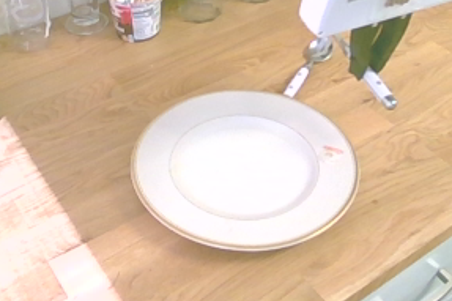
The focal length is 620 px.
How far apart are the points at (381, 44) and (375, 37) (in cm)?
3.3
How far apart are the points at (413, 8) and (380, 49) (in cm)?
7.0
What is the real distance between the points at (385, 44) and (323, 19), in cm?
12.3
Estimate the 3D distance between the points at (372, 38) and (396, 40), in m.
0.036
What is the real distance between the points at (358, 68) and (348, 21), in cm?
10.8
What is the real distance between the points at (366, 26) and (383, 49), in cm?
5.9
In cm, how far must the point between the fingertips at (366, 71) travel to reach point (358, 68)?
1.8
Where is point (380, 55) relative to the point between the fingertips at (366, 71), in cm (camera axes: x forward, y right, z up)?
-2.2, 1.0, 1.7
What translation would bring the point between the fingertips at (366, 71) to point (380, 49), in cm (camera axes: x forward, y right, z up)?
-2.5, 0.9, 2.4
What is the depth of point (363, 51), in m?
0.670
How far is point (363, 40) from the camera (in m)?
0.660
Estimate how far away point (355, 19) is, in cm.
60.7
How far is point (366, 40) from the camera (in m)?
0.653
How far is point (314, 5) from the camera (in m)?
0.588
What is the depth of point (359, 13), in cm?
60.3
